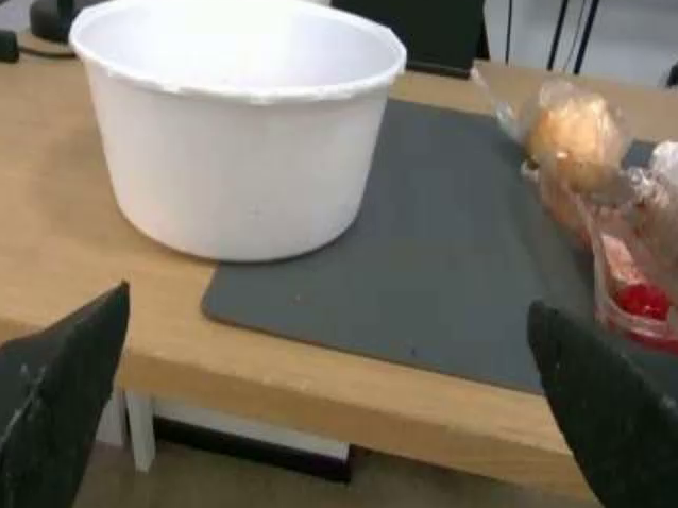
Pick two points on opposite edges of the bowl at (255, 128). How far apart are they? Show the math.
True size ≈ 18.7 cm
Edge pixels: (95, 116), (378, 138)
Apparent size = √((378 - 95)² + (138 - 116)²) = 284 px
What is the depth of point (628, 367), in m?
0.09
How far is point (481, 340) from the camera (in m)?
0.31
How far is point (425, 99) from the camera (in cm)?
62.9
